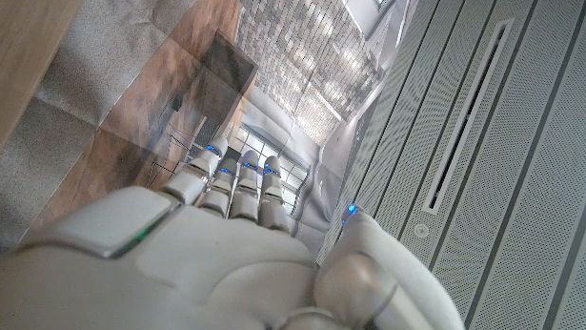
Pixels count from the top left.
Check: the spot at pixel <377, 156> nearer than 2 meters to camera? Yes.
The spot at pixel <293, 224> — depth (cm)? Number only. 71.7
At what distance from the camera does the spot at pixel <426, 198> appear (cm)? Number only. 127.1
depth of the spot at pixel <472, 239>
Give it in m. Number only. 1.050
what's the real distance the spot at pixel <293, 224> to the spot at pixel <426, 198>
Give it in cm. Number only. 95.5
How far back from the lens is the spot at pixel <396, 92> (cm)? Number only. 166.9
